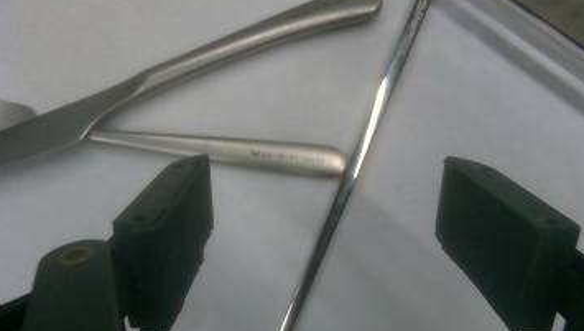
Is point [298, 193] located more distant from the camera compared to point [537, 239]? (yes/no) yes
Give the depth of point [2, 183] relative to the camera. 15.0 centimetres
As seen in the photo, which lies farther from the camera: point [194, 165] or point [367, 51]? point [367, 51]
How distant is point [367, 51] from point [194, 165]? 10.0 centimetres
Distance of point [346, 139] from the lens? 14.9 centimetres
